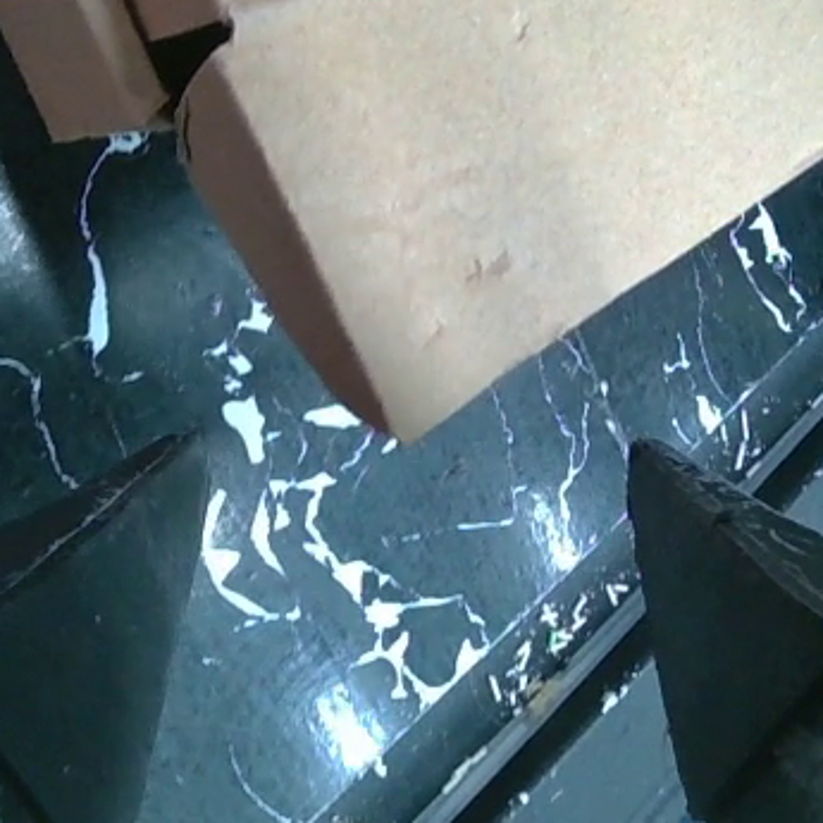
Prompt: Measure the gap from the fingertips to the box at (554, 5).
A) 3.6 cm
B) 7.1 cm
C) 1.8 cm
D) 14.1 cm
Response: B)

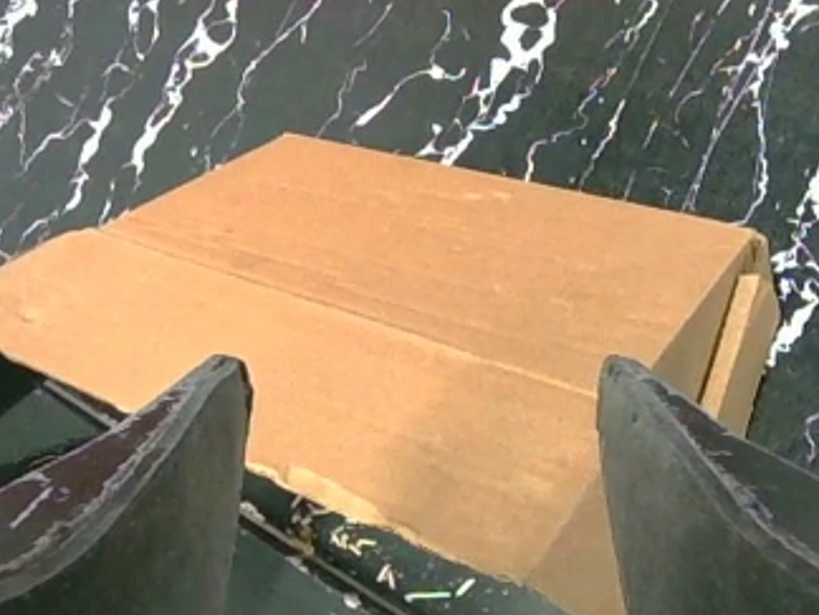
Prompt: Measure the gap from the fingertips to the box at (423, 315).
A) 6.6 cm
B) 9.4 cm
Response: B)

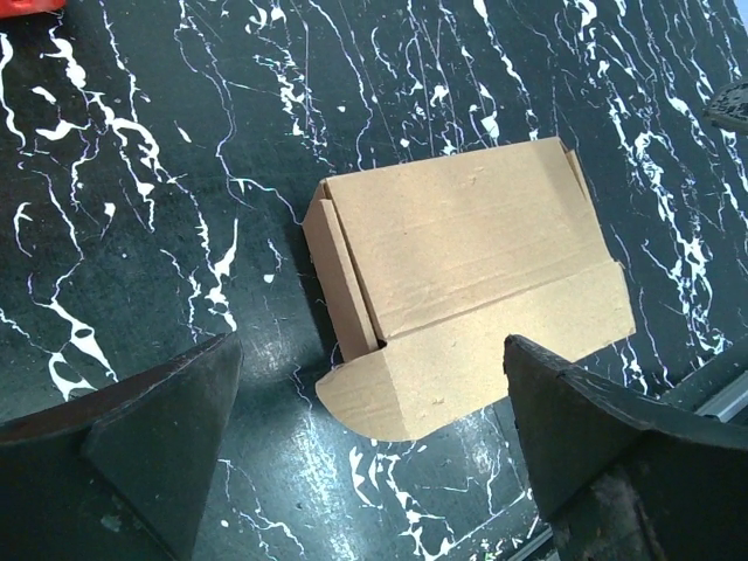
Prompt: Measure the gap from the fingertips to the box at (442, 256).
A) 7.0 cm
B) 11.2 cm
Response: B)

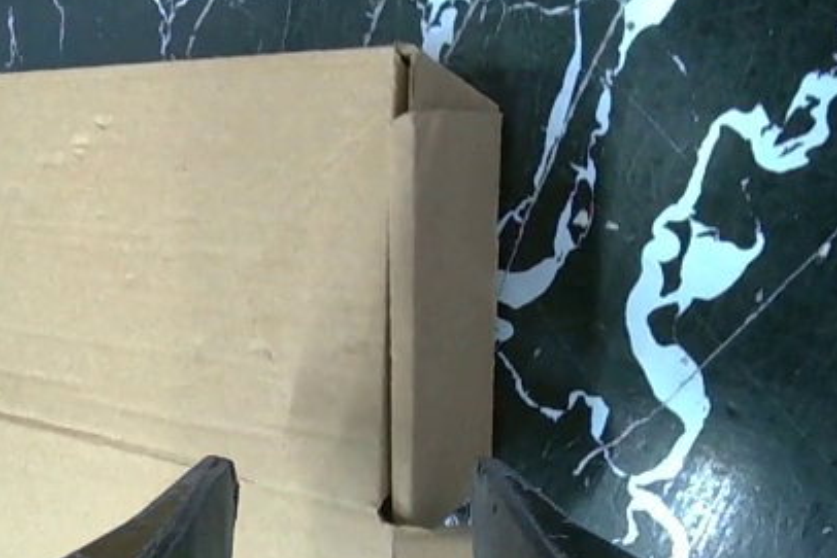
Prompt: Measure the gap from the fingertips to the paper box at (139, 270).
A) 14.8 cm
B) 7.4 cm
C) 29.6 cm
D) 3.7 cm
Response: B)

